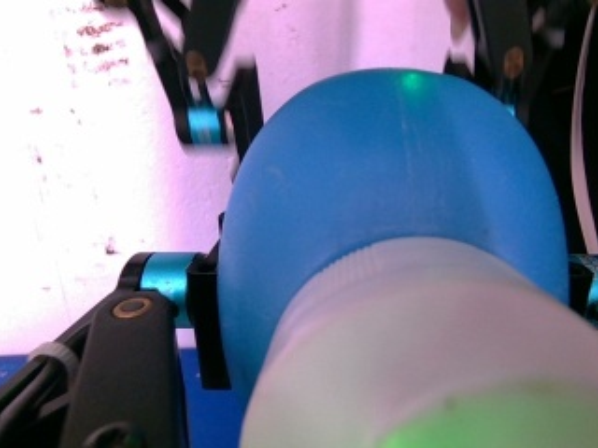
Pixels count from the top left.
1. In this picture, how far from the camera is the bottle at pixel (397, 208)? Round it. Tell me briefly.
3 inches from the camera.
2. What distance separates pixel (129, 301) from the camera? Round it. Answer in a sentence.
It's roughly 4 inches from the lens.
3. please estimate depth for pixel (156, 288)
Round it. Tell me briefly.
4 inches, roughly.
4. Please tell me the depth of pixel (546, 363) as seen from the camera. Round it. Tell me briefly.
Around 2 inches.
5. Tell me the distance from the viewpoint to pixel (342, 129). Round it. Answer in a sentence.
The camera is 4 inches from pixel (342, 129).
